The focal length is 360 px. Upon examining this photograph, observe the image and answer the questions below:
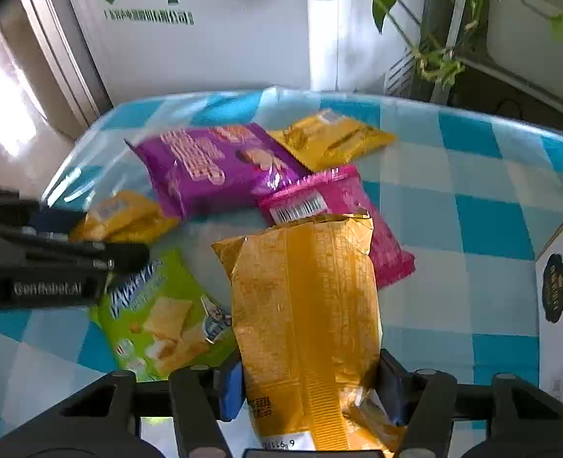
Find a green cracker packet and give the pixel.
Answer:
(163, 314)

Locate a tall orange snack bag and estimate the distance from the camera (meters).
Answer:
(307,309), 0.110 meters

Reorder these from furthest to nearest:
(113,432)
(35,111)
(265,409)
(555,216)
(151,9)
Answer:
1. (35,111)
2. (151,9)
3. (555,216)
4. (265,409)
5. (113,432)

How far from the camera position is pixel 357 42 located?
0.340 metres

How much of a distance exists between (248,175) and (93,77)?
0.651 m

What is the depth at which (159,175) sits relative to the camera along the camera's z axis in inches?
8.28

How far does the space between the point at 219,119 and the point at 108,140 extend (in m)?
0.113

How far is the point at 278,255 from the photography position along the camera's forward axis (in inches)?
4.78

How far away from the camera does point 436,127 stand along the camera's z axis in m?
0.296

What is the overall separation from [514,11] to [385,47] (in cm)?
20.7

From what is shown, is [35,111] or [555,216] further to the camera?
[35,111]

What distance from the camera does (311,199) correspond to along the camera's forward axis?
22.7 centimetres

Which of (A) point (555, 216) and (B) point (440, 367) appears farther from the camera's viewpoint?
(A) point (555, 216)

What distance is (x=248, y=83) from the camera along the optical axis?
37.0 cm

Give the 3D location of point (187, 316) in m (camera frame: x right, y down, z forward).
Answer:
(-0.049, 0.045, 0.181)

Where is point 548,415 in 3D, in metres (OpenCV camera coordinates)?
(0.057, 0.039, 0.055)

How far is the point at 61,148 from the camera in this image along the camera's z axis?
80.2 centimetres

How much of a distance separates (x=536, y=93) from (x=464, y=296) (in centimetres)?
40.8

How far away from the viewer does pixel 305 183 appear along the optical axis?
0.238 m
